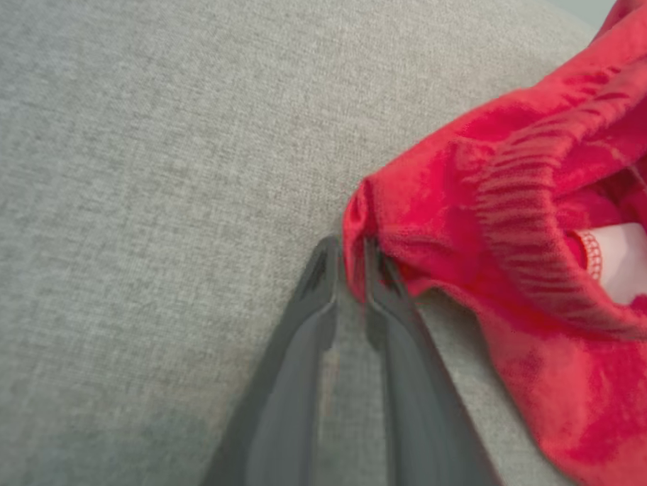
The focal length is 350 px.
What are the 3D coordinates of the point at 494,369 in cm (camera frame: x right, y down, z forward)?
(5.0, 3.7, 9.8)

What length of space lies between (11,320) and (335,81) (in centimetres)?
11.4

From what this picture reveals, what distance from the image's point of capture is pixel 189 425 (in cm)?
7.5

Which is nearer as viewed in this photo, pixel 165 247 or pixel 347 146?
pixel 165 247

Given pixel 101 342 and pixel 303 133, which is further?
pixel 303 133

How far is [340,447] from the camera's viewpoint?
0.267 feet

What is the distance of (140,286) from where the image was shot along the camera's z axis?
0.08 metres

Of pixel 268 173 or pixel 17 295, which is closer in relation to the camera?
pixel 17 295

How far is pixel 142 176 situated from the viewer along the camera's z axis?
0.293 ft

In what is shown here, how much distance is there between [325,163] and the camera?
0.11 metres

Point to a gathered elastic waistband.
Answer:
(523,225)

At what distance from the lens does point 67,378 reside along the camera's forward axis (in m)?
0.07

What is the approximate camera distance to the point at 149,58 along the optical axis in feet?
0.34

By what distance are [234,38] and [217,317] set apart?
0.09 metres

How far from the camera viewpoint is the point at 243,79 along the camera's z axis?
0.11 m

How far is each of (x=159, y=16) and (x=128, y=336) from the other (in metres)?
0.10

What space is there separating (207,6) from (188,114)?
0.167ft

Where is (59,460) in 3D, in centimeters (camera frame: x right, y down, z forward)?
(-5.0, 4.1, 6.7)
